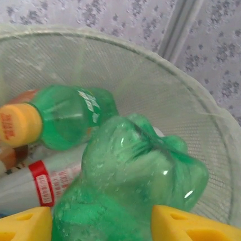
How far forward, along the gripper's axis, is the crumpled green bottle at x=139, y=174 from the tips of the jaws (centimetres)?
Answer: ~1.7 centimetres
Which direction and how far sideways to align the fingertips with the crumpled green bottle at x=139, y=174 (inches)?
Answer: right: 0.7 inches
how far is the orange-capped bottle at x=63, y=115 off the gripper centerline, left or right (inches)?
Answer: left: 1.2 inches
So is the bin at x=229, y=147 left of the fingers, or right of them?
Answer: right
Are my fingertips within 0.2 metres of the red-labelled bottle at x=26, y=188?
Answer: yes
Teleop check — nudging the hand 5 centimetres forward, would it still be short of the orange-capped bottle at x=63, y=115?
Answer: yes
